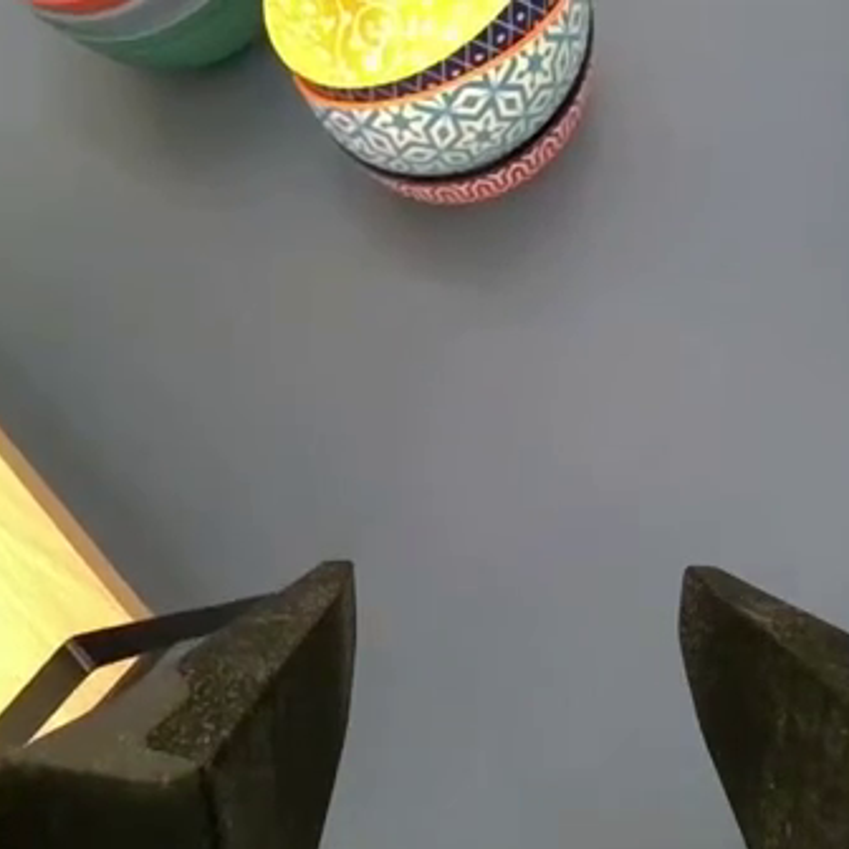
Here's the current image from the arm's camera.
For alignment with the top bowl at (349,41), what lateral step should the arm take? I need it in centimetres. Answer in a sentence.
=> It comes to 4.6 cm to the left.
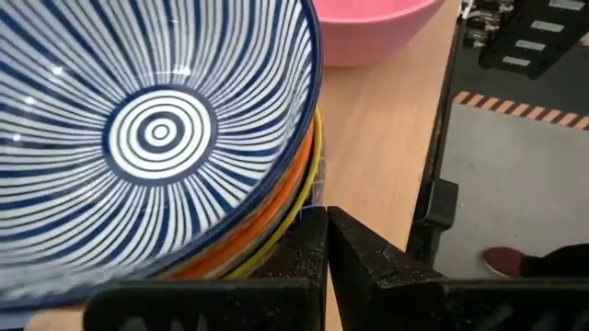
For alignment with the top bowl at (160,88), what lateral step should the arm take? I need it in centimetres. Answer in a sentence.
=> It comes to 8.6 cm to the left.
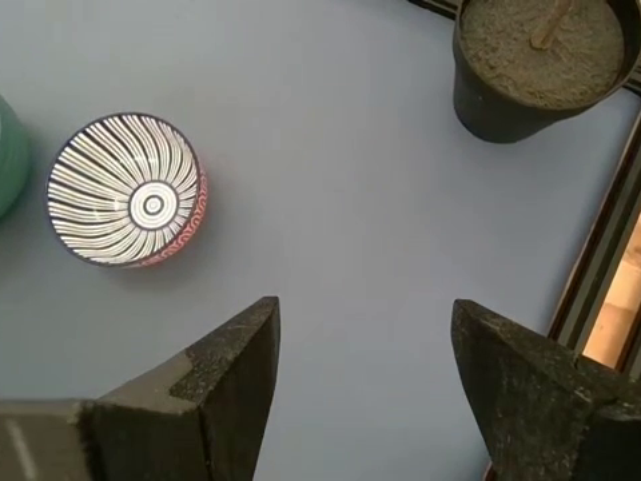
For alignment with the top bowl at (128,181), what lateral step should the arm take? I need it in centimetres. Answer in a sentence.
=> It comes to 17.3 cm to the left.
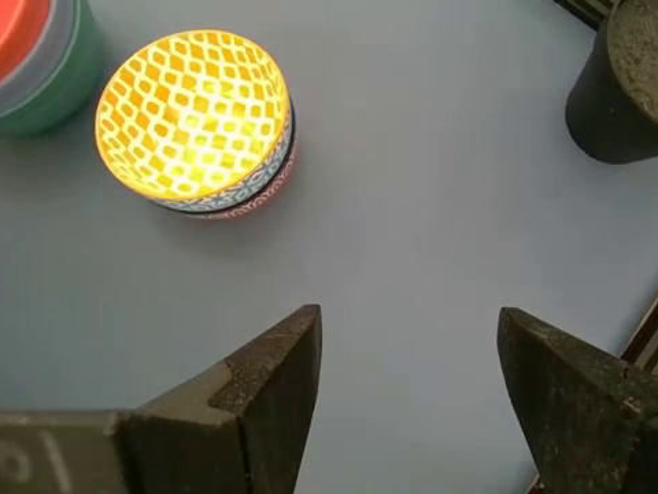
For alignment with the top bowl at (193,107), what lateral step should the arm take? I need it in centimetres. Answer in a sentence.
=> It comes to 13.6 cm to the left.
